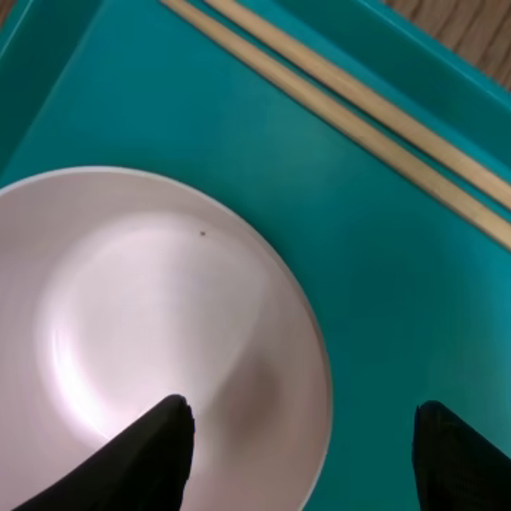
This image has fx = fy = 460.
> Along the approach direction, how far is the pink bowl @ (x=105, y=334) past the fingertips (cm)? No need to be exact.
Roughly 7 centimeters.
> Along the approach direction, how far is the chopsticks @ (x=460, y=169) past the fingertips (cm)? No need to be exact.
Roughly 8 centimeters.
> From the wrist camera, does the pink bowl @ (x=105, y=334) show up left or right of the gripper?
Left.
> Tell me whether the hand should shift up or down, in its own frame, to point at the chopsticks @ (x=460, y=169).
Up.
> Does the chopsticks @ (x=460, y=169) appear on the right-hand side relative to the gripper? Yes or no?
Yes.
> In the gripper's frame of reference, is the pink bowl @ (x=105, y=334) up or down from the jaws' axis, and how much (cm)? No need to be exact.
Down by 3 centimeters.
